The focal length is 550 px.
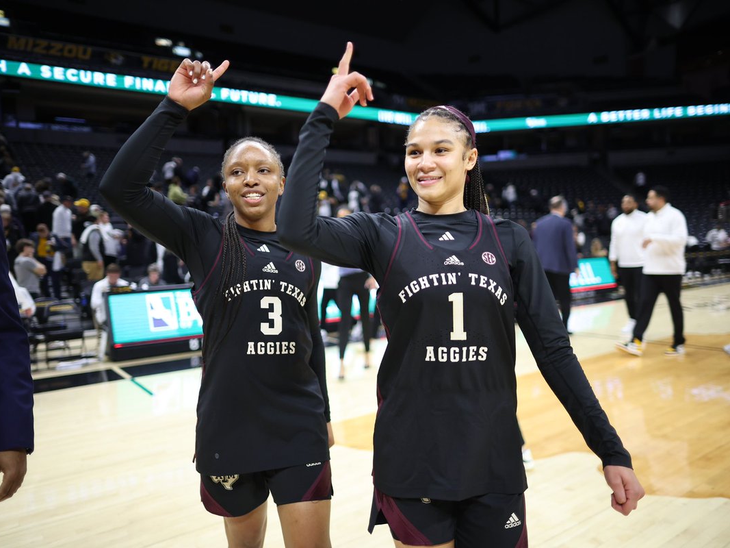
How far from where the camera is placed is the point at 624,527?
2.98m

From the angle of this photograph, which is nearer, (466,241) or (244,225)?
(466,241)

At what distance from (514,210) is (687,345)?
16.2 meters

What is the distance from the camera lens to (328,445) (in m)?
2.08

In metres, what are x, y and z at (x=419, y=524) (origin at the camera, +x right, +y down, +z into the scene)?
(0.15, 0.68, 1.49)

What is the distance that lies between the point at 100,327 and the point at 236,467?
7015 millimetres

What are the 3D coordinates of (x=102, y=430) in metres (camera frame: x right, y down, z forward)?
(-2.26, 1.35, 4.71)

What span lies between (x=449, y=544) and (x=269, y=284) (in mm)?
1069

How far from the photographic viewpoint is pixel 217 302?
6.62 feet

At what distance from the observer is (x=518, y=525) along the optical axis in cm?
154

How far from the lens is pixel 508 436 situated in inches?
61.7

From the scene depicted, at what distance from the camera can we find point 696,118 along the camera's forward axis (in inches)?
1051

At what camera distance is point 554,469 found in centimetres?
373

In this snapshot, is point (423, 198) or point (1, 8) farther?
point (1, 8)

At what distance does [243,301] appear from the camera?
2013 millimetres

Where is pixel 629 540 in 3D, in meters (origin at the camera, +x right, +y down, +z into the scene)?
(1.36, 1.37, 2.83)

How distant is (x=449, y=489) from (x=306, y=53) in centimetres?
2693

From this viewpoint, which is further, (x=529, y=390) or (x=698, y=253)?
(x=698, y=253)

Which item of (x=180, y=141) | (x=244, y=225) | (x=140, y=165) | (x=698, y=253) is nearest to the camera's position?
(x=140, y=165)

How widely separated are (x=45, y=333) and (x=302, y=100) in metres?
17.1

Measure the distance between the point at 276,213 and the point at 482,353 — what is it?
52.5 inches

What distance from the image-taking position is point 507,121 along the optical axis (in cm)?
2853

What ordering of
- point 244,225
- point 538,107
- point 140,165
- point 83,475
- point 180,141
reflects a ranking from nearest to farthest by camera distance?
point 140,165 → point 244,225 → point 83,475 → point 180,141 → point 538,107
